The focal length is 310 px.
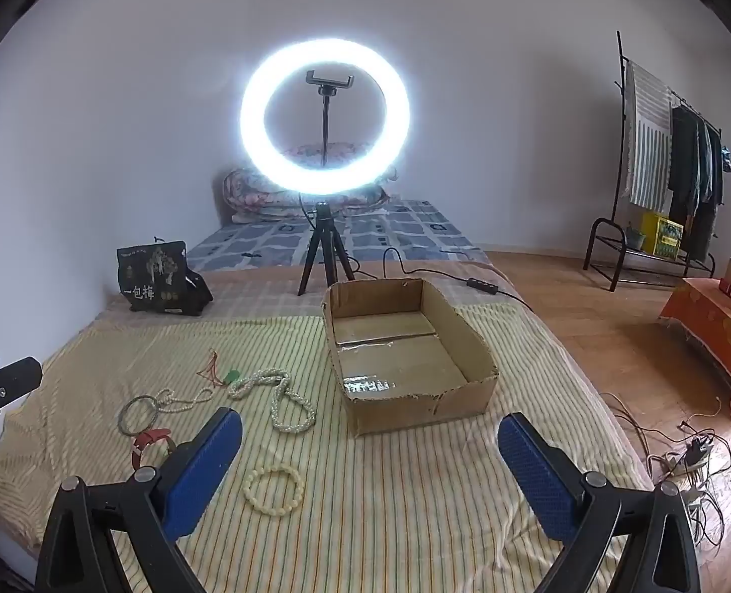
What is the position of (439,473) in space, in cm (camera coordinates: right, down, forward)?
(7.3, 17.1, 25.9)

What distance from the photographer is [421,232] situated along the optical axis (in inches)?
43.57

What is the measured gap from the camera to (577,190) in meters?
1.657

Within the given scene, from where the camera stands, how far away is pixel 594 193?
1.649 metres

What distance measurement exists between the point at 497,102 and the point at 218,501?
2051 millimetres

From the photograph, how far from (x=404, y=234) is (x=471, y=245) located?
0.769 ft

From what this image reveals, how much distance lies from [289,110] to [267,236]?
945mm

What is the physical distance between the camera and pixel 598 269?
1588 millimetres

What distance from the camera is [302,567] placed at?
0.579 ft

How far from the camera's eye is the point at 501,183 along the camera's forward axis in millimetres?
1696

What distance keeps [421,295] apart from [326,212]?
0.216 metres

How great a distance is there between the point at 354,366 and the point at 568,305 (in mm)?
1314

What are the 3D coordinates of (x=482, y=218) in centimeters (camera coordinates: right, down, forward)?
(73.3, -50.1, 181.6)

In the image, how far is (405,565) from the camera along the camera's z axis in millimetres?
179

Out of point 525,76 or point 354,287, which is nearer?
point 354,287

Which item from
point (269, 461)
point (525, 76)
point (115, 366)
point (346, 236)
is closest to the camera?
point (269, 461)

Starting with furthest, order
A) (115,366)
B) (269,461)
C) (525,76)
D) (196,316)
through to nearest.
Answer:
(525,76) → (196,316) → (115,366) → (269,461)

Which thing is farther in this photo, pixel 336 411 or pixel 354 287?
pixel 354 287

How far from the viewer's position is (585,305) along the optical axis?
1.265 meters

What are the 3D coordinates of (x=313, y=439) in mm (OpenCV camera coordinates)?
(-56, 152, 303)

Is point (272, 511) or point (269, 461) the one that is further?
point (269, 461)

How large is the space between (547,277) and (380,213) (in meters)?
1.019

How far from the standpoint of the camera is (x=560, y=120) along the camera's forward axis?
1.453 meters
